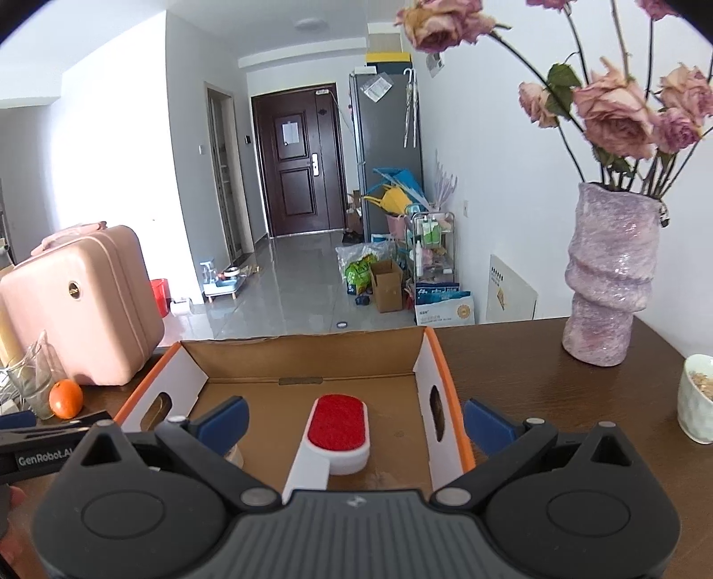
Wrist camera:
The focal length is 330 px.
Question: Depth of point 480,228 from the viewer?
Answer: Somewhere near 56.8 in.

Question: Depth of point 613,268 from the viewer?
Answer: Somewhere near 12.0 in.

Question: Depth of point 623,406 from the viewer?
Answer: Somewhere near 11.8 in.

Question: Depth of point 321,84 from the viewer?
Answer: Somewhere near 140.7 in.

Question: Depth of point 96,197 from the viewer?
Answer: Somewhere near 84.0 in.

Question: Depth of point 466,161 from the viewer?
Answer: Somewhere near 58.4 in.

